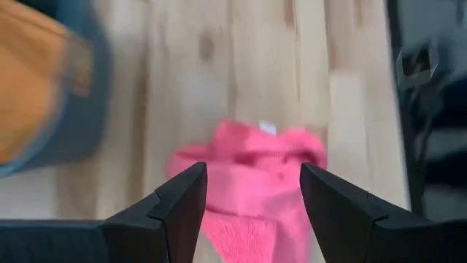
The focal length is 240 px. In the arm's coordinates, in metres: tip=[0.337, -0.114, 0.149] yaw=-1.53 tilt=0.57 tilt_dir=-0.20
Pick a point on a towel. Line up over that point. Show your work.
Towel: at (244, 200)
Spot straight below the gripper: (228, 178)
Offset right in the picture ≈ 0.015 m
Offset up in the picture ≈ -0.020 m
Picture right, in the arm's axes = (cos(yaw), sin(yaw)) = (cos(-1.53), sin(-1.53)) = (0.041, -0.999)
Picture up, in the arm's axes = (-sin(yaw), cos(yaw)) = (0.999, 0.041)
Move = offset right × picture right + offset up × picture up = 0.015 × (0.041, -0.999) + (-0.020) × (0.999, 0.041) = (-0.019, -0.016) m
Goal = tip + move = (0.337, -0.114) + (-0.019, -0.016) = (0.318, -0.130) m
Length of the move = √((-0.019)² + (-0.016)²) = 0.025 m
Lined up to begin with (within 0.02 m)? 0.025 ≥ 0.02, so no
